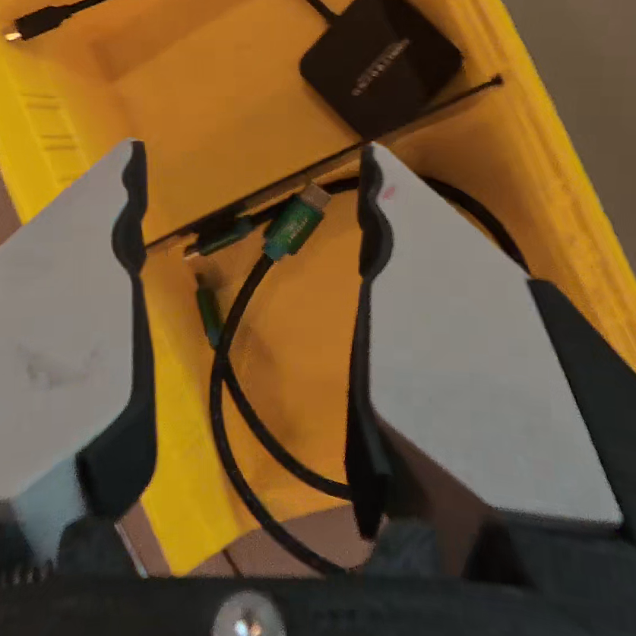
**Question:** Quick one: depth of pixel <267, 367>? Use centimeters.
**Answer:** Pixel <267, 367> sits about 36.0 centimeters away.

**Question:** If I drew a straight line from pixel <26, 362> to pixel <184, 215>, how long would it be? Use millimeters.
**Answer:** It comes to 279 millimeters.

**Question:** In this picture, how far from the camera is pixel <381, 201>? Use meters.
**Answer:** Roughly 0.109 meters from the viewpoint.

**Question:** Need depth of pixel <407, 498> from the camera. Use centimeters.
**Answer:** Somewhere near 7.6 centimeters.

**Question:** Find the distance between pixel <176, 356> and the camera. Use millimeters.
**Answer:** I'd estimate 321 millimeters.

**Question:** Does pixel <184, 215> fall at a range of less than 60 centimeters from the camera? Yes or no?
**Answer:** Yes

